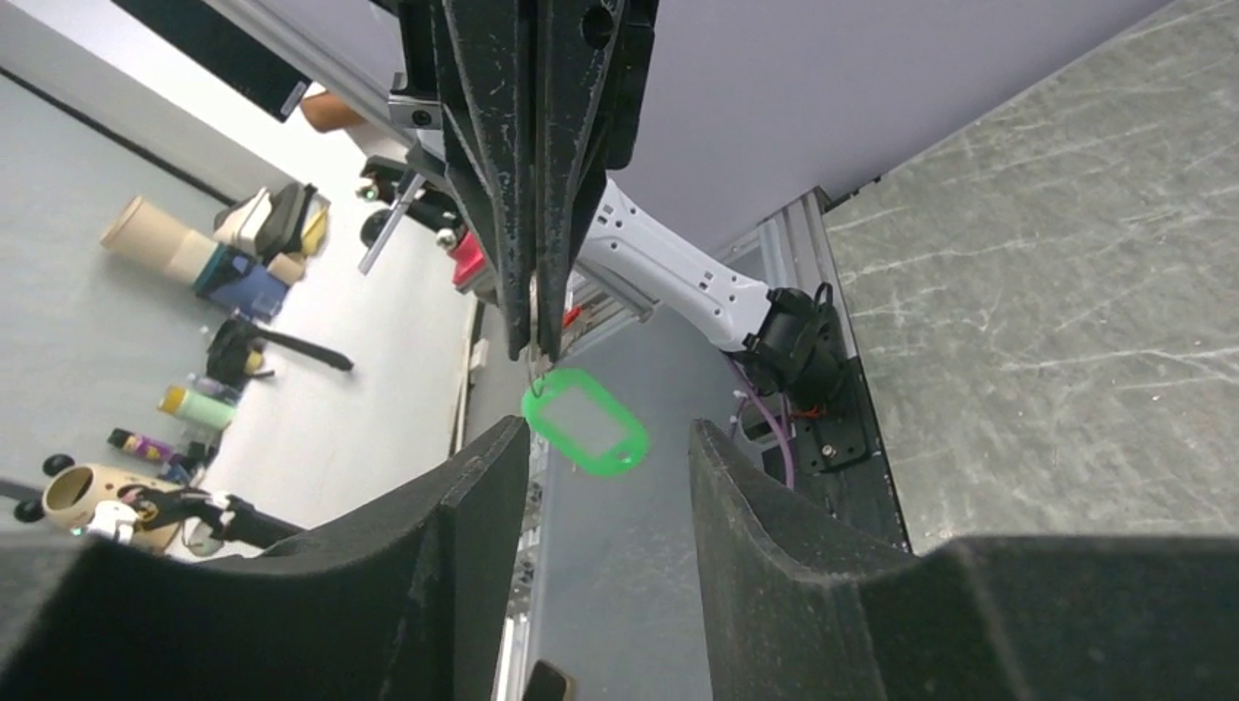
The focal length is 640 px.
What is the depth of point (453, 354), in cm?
317.0
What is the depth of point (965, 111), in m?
0.737
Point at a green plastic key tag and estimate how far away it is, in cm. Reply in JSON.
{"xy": [574, 412], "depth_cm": 17.8}
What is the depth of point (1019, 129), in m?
0.664
